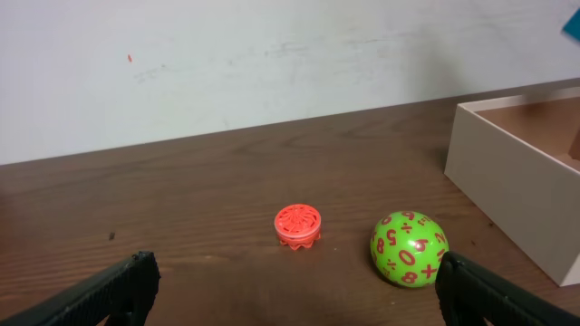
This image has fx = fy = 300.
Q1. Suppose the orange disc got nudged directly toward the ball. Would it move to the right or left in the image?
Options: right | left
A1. right

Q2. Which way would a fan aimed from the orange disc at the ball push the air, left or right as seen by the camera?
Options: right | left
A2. right

